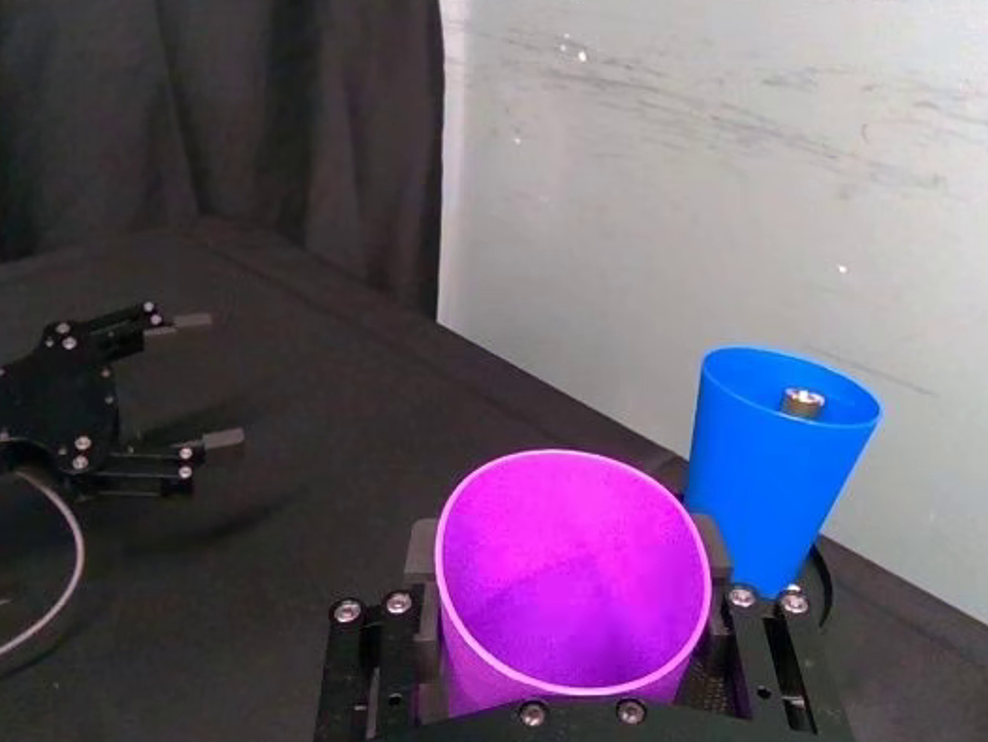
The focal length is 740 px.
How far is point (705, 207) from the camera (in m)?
0.754
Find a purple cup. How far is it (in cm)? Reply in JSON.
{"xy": [570, 562], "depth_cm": 17.3}
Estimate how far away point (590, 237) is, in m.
0.868
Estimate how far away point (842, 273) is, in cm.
68.0
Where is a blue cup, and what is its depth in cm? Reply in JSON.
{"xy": [769, 468], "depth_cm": 24.6}
